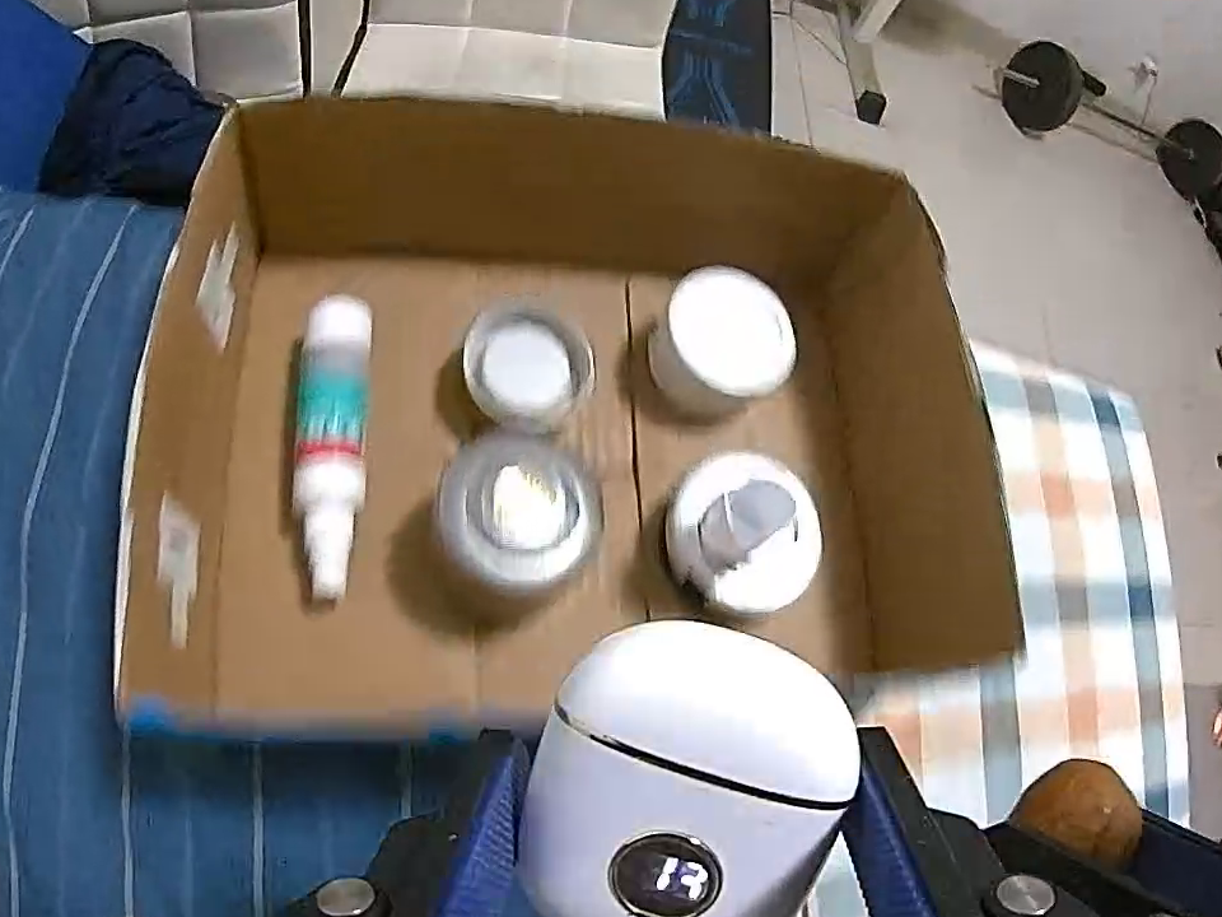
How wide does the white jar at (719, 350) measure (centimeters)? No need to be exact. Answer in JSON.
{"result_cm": 8}
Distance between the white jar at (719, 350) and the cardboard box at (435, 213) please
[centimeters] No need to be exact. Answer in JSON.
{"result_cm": 17}
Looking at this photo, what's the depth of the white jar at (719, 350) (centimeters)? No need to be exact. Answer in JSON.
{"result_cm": 38}
